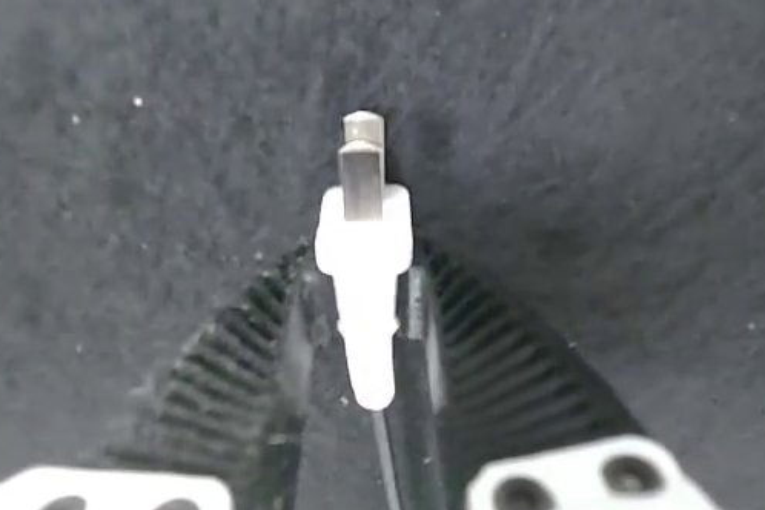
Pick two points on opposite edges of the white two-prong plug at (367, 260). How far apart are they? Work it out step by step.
Physical size ≈ 1.6 cm
Endpoints: (317, 260), (410, 260)
Size in pixels = 410 - 317 = 93 px
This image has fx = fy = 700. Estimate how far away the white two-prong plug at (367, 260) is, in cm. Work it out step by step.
Depth = focal length · physical size / size in pixels = 700 · 1.6 / 93 = 12.0 cm
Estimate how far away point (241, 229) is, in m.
0.12
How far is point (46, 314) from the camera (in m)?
0.13
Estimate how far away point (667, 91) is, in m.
0.11
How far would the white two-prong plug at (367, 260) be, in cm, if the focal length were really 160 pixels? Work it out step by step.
Depth = focal length · physical size / size in pixels = 160 · 1.6 / 93 = 2.8 cm
